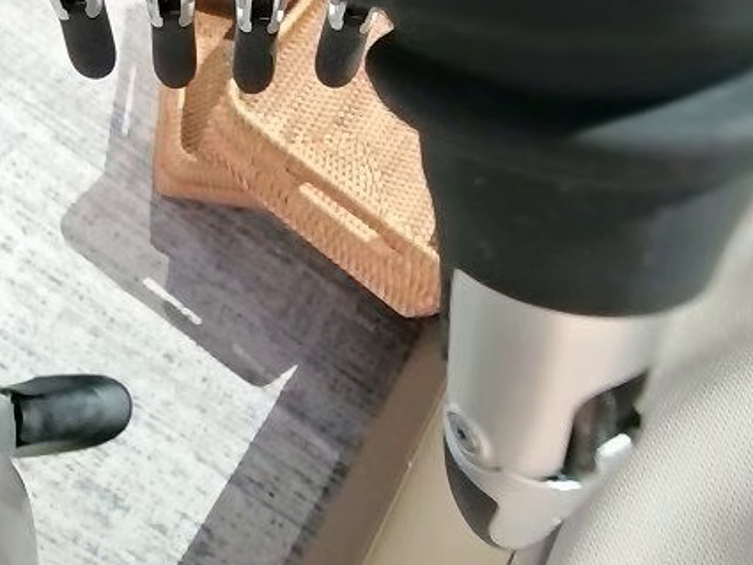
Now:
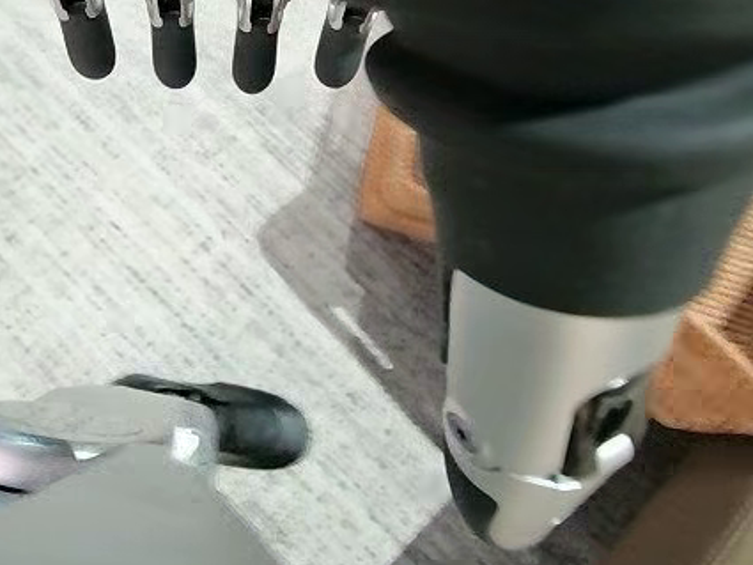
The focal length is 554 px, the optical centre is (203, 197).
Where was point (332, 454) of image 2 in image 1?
[156, 413]
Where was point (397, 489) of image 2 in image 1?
[218, 428]
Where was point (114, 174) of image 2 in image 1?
out of view
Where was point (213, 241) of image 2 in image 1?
[14, 240]
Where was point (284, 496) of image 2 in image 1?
[116, 465]
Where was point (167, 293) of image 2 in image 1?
out of view
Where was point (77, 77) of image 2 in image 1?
out of view
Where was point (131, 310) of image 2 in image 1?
out of view
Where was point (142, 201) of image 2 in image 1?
out of view
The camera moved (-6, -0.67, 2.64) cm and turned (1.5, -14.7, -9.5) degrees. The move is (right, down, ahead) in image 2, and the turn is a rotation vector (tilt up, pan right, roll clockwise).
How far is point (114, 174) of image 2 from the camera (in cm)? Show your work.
In image 1: out of view, so can't triangulate
Depth by eye ≈ 57.5 cm
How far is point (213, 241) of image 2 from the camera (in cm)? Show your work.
In image 1: (14, 240)
Lens distortion: small
Corrected for the turn = (14, 240) rotated by (-1.5, 14.7, 9.5) degrees = (157, 233)
Shift in x = 157 - 213 = -56 px
Pixels from centre = 157 - 203 = -46 px
Depth = (focal length · move right - pixels from centre · move ahead) / shift = (554 · (-6) - (-46) · 2.64) / (-56) = (-3324 - (-121.44)) / (-56) = -3202.56 / (-56) = 57.2 cm
